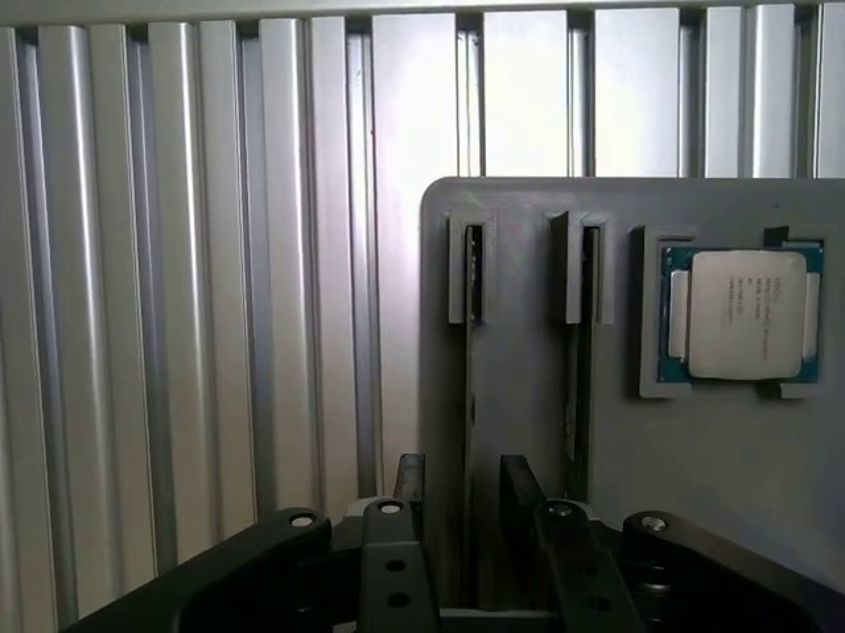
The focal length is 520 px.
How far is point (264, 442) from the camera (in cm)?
19.6
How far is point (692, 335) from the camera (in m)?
0.17
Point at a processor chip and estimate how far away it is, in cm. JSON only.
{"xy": [746, 293], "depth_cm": 16.8}
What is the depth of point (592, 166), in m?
0.19
